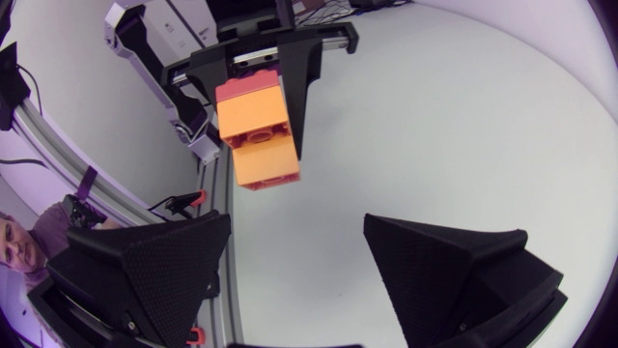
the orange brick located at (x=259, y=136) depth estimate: 10.3 cm.
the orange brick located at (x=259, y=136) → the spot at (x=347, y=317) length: 23.2 cm.
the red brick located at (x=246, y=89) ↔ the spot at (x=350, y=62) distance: 54.4 cm.
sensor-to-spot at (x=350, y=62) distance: 55.6 cm.
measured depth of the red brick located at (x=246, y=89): 9.7 cm.
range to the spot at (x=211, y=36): 224.1 cm.
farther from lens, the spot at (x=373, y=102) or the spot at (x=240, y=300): The spot at (x=373, y=102).
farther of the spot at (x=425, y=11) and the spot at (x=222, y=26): The spot at (x=425, y=11).
